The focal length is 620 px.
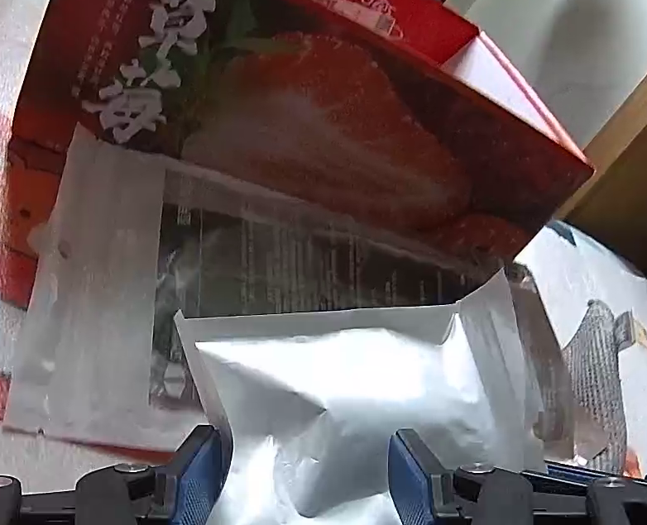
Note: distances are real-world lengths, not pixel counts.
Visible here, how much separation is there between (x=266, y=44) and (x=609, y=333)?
0.939 feet

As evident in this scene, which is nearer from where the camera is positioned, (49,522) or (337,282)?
(49,522)

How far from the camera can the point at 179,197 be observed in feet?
0.944

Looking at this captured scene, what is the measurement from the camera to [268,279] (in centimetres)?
27.9

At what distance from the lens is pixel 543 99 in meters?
0.870

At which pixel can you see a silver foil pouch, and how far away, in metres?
(339, 400), 0.168 metres

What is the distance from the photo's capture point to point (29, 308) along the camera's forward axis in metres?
0.220

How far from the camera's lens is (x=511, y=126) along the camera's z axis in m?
0.317

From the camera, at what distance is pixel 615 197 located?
28.67 inches

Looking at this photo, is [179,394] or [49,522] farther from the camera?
[179,394]

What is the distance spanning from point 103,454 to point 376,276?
162 millimetres

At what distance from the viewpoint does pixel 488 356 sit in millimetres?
200

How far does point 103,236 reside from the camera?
0.255m

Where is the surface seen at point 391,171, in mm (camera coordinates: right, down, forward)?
(37, -49, 329)

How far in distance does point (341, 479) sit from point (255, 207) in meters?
0.174

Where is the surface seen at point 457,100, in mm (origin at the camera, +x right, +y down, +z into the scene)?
(68, -83, 304)

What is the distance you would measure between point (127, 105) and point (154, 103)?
0.045 feet

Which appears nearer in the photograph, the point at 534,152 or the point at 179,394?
the point at 179,394
